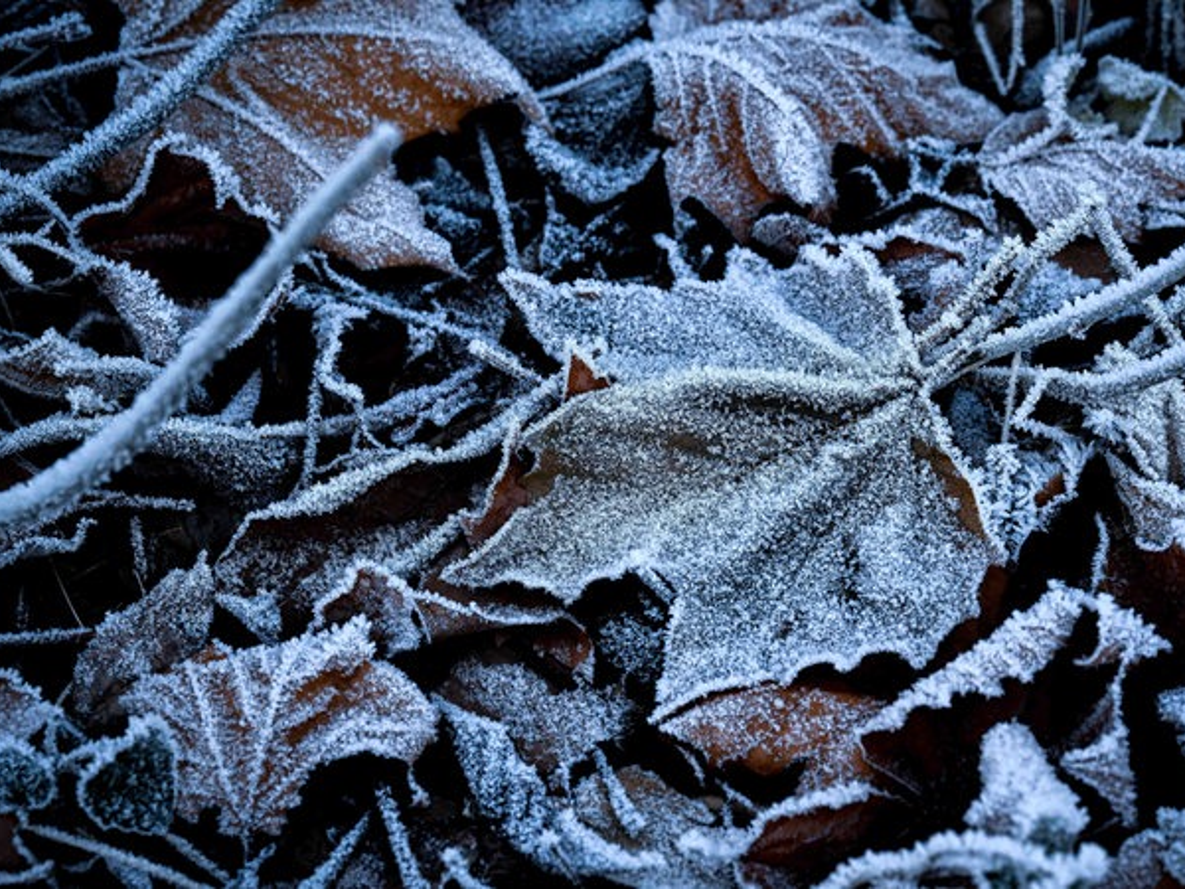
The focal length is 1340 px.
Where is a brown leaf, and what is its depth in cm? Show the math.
Location: (279, 720)
Edges: (176, 743), (417, 692)
Size in the image = √((417 - 176)² + (743 - 692)²) = 246 px
Real size ≈ 4.3 cm
Depth = focal length · real size / size in the image = 1340 · 4.3 / 246 = 23.4 cm
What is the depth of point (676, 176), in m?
0.293
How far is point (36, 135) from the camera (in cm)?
28.6
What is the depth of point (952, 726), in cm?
22.7
